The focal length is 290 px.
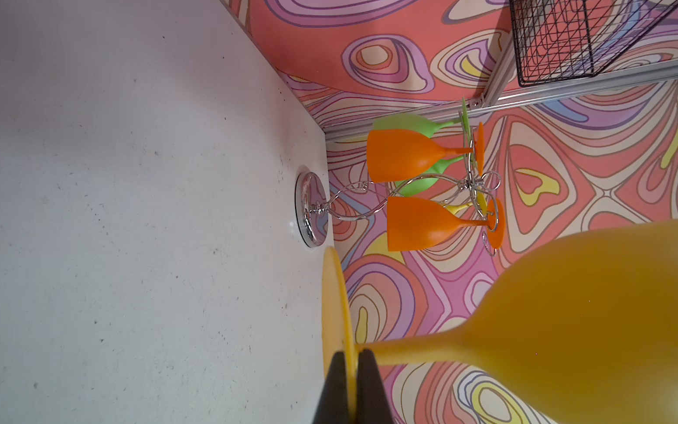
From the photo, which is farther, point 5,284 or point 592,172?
point 592,172

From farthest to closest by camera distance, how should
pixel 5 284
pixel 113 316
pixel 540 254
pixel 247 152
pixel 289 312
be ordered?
pixel 289 312 > pixel 247 152 > pixel 113 316 > pixel 5 284 > pixel 540 254

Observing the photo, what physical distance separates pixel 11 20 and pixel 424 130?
17.92 inches

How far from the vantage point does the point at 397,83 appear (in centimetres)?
68.7

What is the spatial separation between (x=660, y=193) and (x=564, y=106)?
0.930 ft

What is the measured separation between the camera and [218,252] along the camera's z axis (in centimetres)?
32.2

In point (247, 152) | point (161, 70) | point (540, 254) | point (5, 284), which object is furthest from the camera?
point (247, 152)

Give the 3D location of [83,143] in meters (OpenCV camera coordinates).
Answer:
(-0.170, -0.043, 0.198)

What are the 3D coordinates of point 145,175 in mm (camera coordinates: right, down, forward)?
(-158, -28, 242)

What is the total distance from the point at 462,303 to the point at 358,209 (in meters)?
0.355

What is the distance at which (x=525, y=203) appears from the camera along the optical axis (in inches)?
28.86

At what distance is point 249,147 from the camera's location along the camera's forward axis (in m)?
0.407

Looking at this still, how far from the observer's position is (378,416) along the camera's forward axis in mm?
68

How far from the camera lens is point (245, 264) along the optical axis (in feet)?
1.206

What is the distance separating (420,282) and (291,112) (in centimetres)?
51.0

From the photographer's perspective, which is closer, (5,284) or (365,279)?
(5,284)

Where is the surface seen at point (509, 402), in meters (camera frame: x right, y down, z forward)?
(0.405, 0.421, 0.693)

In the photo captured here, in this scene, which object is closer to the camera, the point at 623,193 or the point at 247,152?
the point at 247,152

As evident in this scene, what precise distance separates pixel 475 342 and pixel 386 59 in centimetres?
60.3

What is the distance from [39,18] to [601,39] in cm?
87.9

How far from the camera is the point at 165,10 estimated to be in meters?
0.281

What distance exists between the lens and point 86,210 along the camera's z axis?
0.196m

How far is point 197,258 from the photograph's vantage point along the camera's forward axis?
0.946 ft
